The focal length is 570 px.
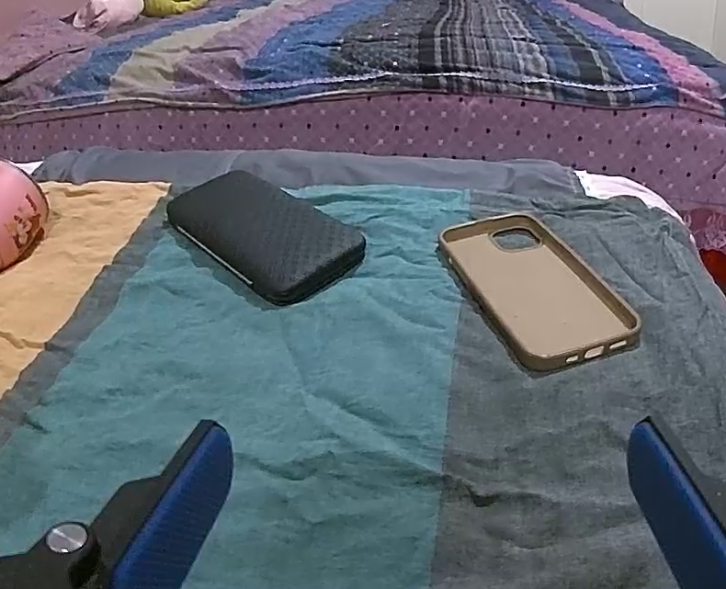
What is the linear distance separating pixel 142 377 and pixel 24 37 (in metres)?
1.506

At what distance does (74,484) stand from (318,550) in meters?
0.121

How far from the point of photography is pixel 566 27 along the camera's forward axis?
111.6 centimetres

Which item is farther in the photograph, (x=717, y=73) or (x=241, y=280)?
(x=717, y=73)

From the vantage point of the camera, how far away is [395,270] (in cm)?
36.5

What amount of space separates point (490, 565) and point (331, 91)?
829 millimetres

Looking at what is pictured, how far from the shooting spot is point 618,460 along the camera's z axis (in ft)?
0.741

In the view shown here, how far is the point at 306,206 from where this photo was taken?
0.406m

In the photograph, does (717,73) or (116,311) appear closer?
(116,311)

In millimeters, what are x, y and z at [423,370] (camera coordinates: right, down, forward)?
(30, 39, 286)

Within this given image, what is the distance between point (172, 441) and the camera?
0.831ft

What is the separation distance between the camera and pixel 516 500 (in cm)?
21.9

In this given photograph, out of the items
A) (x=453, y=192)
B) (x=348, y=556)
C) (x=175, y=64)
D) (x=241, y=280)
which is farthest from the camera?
(x=175, y=64)

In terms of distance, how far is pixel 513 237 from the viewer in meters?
0.384

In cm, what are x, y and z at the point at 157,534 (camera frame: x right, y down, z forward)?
(-3.3, 3.8, 8.0)

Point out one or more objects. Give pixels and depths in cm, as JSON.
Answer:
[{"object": "striped cloth", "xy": [332, 489], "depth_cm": 23.2}, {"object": "black textured case", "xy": [267, 235], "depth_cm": 37.9}, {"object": "tan phone case", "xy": [538, 292], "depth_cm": 32.6}]

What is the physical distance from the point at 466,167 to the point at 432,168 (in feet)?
0.099

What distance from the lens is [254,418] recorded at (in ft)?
0.868
